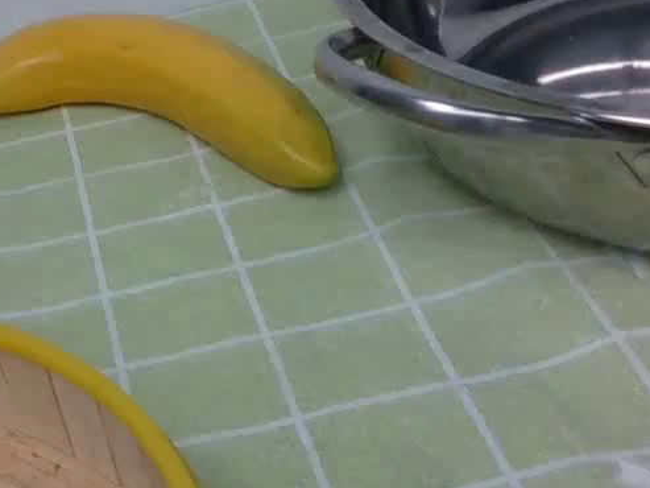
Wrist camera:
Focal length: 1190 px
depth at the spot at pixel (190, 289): 40.4 cm
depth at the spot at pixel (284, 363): 37.0 cm
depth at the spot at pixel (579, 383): 35.5 cm
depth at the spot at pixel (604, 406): 34.7 cm
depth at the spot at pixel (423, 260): 40.8 cm
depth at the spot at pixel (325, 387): 35.9 cm
